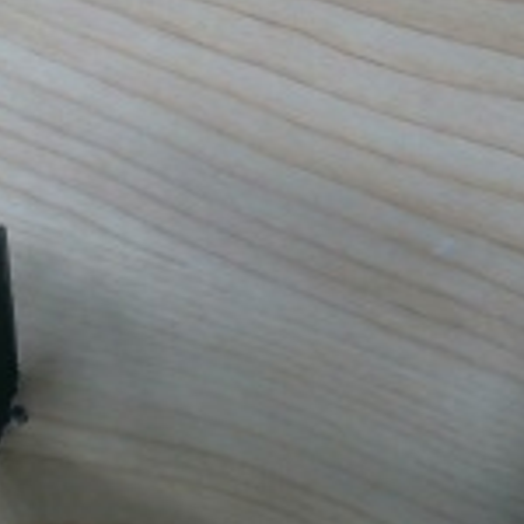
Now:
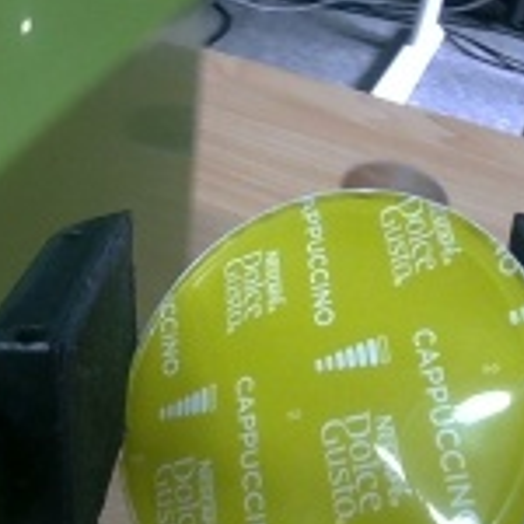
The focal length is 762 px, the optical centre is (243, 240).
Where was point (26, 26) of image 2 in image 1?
out of view
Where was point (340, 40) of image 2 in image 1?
out of view
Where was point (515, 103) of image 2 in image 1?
out of view
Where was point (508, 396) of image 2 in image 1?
moved
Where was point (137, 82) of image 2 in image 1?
out of view
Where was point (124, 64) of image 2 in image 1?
out of view
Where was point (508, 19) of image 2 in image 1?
out of view
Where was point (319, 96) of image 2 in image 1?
out of view
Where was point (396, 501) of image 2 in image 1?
out of view
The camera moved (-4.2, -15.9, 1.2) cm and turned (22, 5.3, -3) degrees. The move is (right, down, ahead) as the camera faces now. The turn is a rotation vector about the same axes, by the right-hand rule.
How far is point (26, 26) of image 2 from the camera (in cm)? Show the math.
Same point in image 1: out of view, so can't triangulate
Depth by eye ≈ 18.1 cm
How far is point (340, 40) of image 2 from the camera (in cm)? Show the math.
Same point in image 1: out of view, so can't triangulate
Depth by eye ≈ 184.3 cm
